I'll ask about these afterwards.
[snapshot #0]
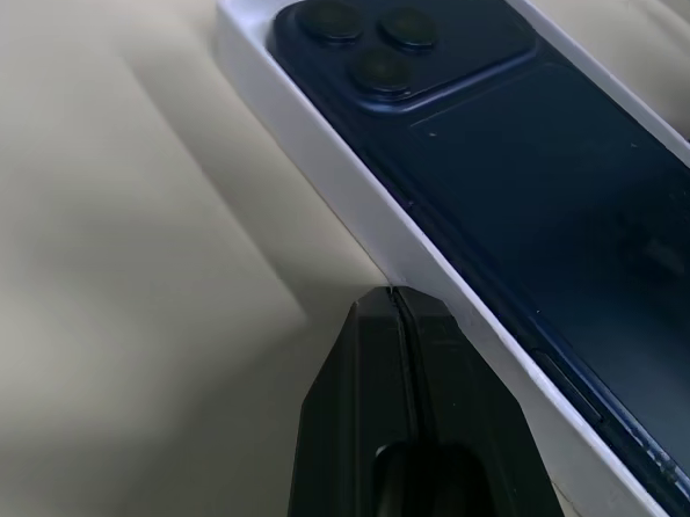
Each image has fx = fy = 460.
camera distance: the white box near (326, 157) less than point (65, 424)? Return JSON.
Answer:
{"estimate": false}
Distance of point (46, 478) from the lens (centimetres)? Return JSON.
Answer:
{"estimate_cm": 7.4}
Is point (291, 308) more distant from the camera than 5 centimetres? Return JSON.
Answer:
{"estimate": true}
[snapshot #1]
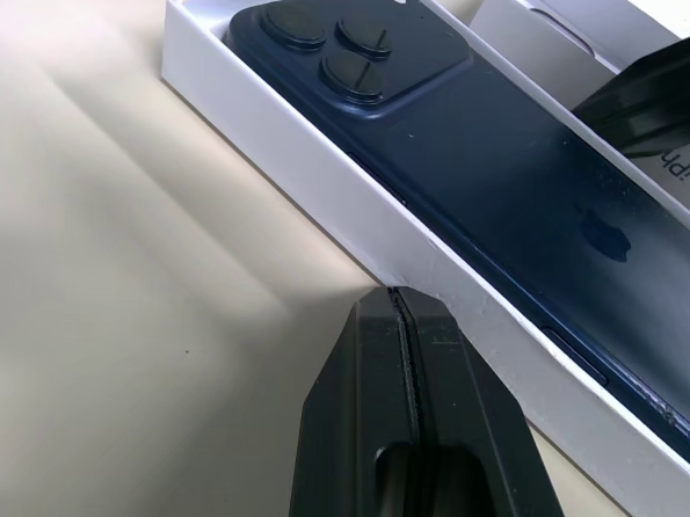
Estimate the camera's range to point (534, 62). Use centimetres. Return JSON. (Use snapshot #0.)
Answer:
{"estimate_cm": 12.2}
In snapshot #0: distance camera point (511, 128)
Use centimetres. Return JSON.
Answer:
{"estimate_cm": 10.8}
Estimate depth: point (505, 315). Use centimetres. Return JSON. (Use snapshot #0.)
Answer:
{"estimate_cm": 8.6}
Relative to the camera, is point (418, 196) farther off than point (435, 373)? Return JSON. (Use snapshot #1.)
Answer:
{"estimate": true}
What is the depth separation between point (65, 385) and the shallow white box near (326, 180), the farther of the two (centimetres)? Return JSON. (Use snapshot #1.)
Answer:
{"estimate_cm": 2.2}
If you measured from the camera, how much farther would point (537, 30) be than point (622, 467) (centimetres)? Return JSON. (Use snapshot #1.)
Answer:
{"estimate_cm": 11.3}
